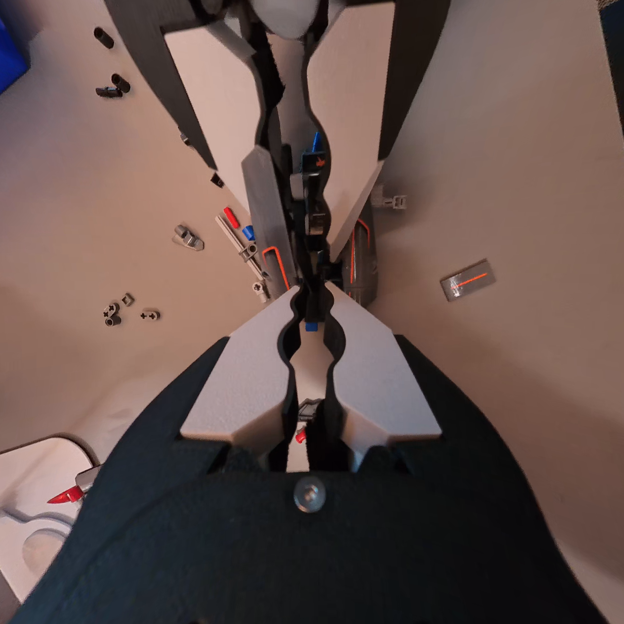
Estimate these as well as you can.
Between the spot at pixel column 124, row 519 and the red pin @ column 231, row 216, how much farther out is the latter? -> about 138 mm
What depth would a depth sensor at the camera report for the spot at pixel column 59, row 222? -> about 207 mm
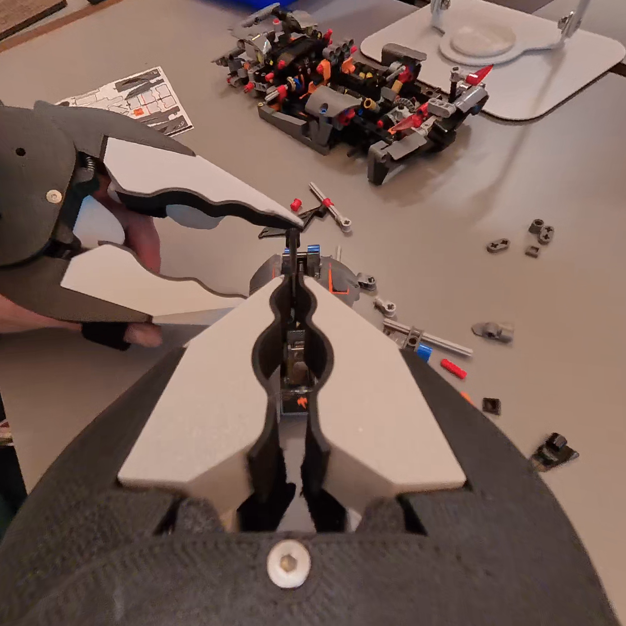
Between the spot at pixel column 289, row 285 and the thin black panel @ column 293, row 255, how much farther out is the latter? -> about 33 mm
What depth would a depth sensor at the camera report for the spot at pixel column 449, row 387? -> about 85 mm
